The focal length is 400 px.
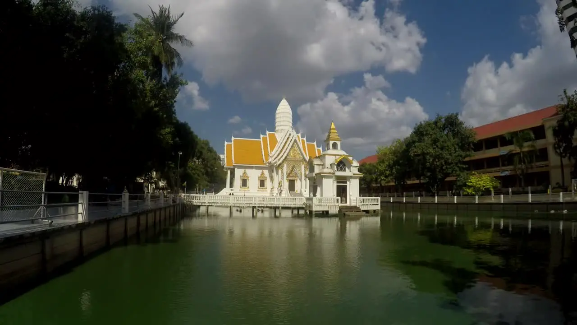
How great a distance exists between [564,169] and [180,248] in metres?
34.4

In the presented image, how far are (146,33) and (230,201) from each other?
14244 mm

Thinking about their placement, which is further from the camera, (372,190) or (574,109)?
(372,190)

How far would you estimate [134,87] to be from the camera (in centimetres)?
1741

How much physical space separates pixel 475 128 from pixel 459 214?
2053cm

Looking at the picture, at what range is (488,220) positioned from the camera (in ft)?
82.7

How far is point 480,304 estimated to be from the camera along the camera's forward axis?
7895mm

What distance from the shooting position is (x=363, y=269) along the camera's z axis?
11.2 m

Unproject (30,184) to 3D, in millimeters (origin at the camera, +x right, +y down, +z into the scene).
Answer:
(-6312, 546, 9672)

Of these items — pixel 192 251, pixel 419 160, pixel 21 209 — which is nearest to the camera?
pixel 21 209

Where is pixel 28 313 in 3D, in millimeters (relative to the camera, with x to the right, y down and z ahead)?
(-4809, 2794, 7305)

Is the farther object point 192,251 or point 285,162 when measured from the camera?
point 285,162

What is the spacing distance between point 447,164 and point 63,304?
37.0 m

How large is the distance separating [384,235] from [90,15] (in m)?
15.7

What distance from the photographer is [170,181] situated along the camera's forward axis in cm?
5003

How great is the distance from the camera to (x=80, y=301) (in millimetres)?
8102

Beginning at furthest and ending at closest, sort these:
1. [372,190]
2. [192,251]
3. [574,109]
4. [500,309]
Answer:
1. [372,190]
2. [574,109]
3. [192,251]
4. [500,309]

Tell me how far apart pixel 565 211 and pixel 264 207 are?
21.7 metres

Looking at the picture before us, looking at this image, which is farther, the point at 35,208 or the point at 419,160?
the point at 419,160

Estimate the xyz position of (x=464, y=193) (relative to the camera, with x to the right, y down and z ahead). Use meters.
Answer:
(16.89, 3.01, 37.94)

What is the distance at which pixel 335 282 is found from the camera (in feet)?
31.7

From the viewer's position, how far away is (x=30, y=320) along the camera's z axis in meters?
7.05

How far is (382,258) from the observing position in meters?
12.8
